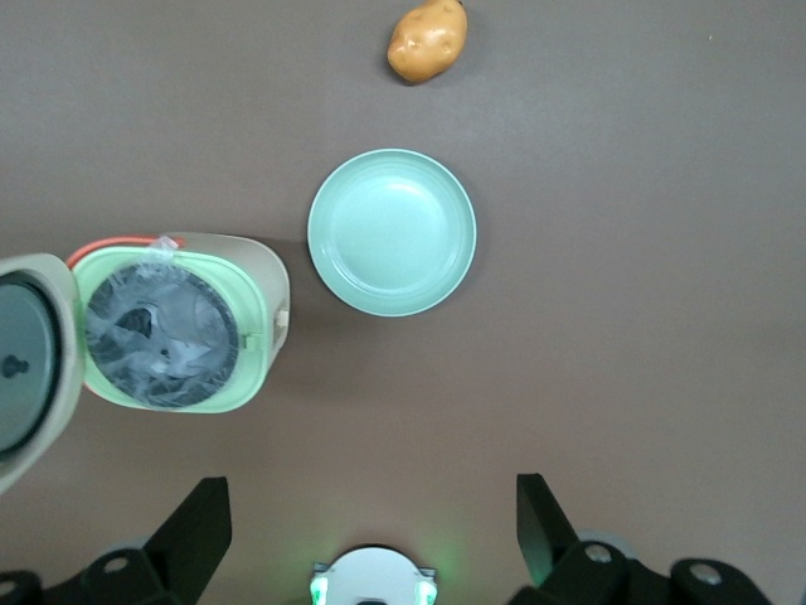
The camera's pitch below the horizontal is 74 deg.
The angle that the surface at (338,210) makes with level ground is 18 deg.
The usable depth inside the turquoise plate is 16 mm.
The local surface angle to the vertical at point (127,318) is 82 deg.
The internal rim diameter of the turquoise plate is 185 mm.
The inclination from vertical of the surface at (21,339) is 0 deg.
